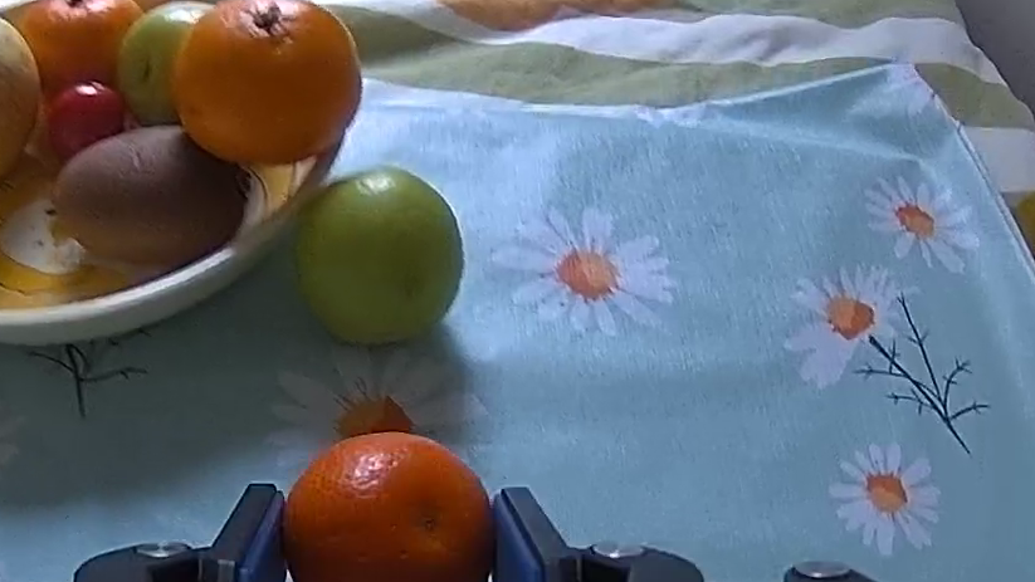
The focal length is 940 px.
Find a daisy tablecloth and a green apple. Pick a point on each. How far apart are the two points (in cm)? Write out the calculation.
Daisy tablecloth: pixel (684, 394), depth ≈ 28.8 cm
Green apple: pixel (379, 257), depth ≈ 27.4 cm
Difference in the image plane ≈ 10.7 cm
Depth difference = 28.8 - 27.4 = 1.4 cm
Total distance = sqrt(difference in the image plane^2 + depth difference^2) = sqrt(10.7^2 + 1.4^2) = 10.8 cm
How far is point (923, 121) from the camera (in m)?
0.38
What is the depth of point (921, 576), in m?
0.24
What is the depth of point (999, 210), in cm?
33.0
